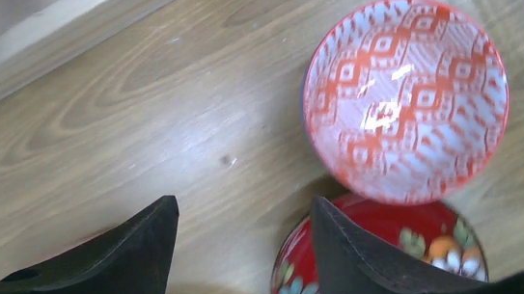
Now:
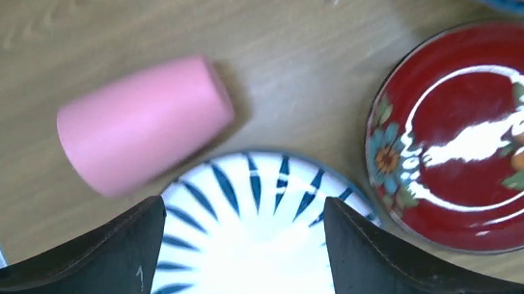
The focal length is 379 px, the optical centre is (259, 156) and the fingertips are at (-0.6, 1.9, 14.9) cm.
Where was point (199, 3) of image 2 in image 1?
[102, 171]
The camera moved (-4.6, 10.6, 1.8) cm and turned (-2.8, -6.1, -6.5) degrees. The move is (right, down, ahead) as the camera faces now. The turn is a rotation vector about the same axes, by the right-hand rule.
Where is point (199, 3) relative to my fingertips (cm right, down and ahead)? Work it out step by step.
In image 1: (102, 171)
Lens distortion: small
With the camera's turn undone = (102, 171) rotated by (2.8, 6.1, 6.5) degrees = (148, 137)
Shift in y = 137 - 3 = 134 px
Pixels from centre = 137 - 156 = -19 px
Depth = (focal length · move down - pixels from centre · move ahead) / shift = (379 · 10.6 - (-19) · 1.8) / 134 = (4017.4 - (-34.2)) / 134 = 4051.6 / 134 = 30.2 cm
Right of the camera = (x - centre x) · depth / focal length = (199 - 259) · 30.2 / 379 = -4.8 cm
Down from the camera = (y - centre y) · depth / focal length = (3 - 156) · 30.2 / 379 = -12.2 cm
From the fingertips = (right, down, depth) - fingertips = (-4.8, -12.2, 30.2) - (-0.6, 1.9, 14.9) = (-4.2, -14.1, 15.3) cm
Between the fingers? no
